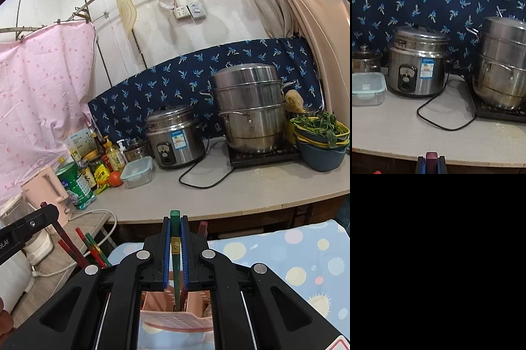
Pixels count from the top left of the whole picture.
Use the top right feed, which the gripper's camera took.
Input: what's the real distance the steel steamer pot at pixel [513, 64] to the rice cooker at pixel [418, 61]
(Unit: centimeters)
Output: Best guess: 33.1 cm.
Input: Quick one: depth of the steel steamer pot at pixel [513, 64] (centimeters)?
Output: About 59.5 cm.
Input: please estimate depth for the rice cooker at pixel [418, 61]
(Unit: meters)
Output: It's about 0.674 m away.
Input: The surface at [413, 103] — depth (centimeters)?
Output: I'd estimate 70.8 cm.
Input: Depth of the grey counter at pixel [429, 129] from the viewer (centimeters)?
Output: Close to 57.7 cm.
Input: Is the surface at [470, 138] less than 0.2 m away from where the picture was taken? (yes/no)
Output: No.
